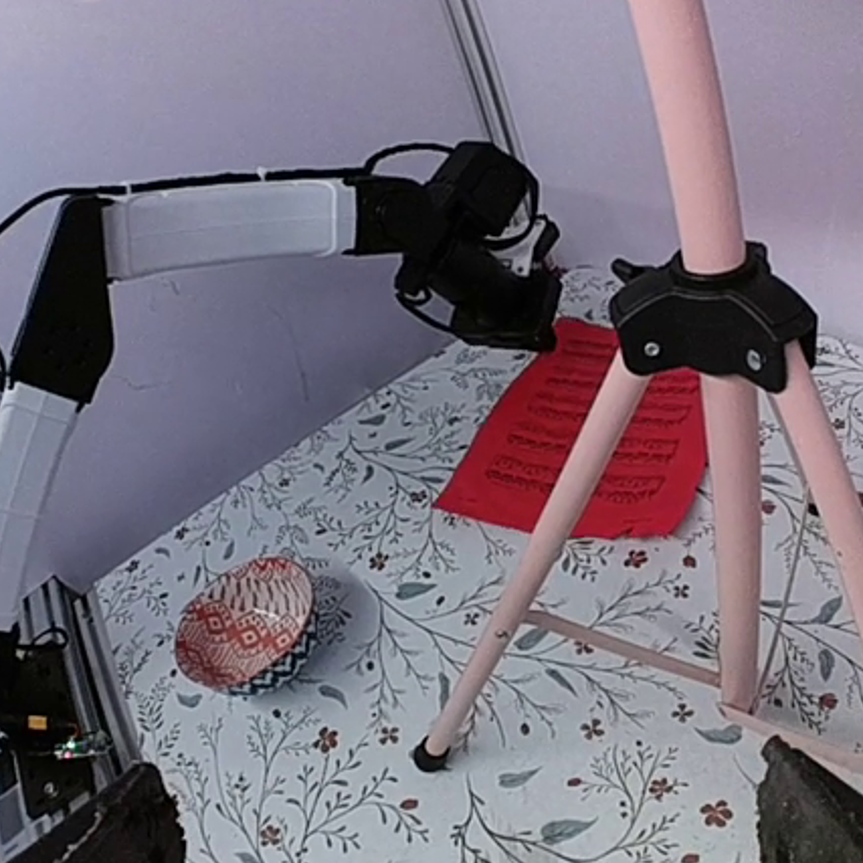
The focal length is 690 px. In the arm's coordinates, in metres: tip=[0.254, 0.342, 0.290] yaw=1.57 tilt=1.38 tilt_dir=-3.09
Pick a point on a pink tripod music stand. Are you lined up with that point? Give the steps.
Pink tripod music stand: pixel (718, 269)
Going straight down, the gripper lands: below the picture
Gap right in the picture ≈ 0.079 m
Gap up in the picture ≈ 0.127 m
Picture right, in the arm's axes = (cos(yaw), sin(yaw)) = (cos(1.57), sin(1.57)) = (0.001, 1.000)
Picture up, in the arm's axes = (-sin(yaw), cos(yaw)) = (-1.000, 0.001)
Move = gap right × picture right + gap up × picture up = 0.079 × (0.001, 1.000) + 0.127 × (-1.000, 0.001) = (-0.127, 0.079) m
Target = tip + move = (0.254, 0.342) + (-0.127, 0.079) = (0.127, 0.421) m
Length of the move = √((-0.127)² + 0.079²) = 0.150 m
Lined up (within 0.02 m)? 0.150 ≥ 0.02, so no
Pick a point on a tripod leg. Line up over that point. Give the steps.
Tripod leg: pixel (613, 407)
Going straight down, the gripper lands: below the picture
Gap right in the picture ≈ 0.041 m
Gap up in the picture ≈ 0.137 m
Picture right, in the arm's axes = (cos(yaw), sin(yaw)) = (cos(1.57), sin(1.57)) = (0.001, 1.000)
Picture up, in the arm's axes = (-sin(yaw), cos(yaw)) = (-1.000, 0.001)
Move = gap right × picture right + gap up × picture up = 0.041 × (0.001, 1.000) + 0.137 × (-1.000, 0.001) = (-0.137, 0.041) m
Target = tip + move = (0.254, 0.342) + (-0.137, 0.041) = (0.117, 0.383) m
Length of the move = √((-0.137)² + 0.041²) = 0.143 m
Already lined up (within 0.02 m)? 0.143 ≥ 0.02, so no
